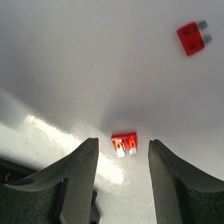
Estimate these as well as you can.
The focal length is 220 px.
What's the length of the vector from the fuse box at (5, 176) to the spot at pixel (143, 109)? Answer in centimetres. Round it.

12

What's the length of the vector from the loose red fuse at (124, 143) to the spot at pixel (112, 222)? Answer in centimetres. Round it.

8

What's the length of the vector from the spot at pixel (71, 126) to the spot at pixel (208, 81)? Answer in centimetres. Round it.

11

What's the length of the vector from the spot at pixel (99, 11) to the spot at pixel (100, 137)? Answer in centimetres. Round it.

9

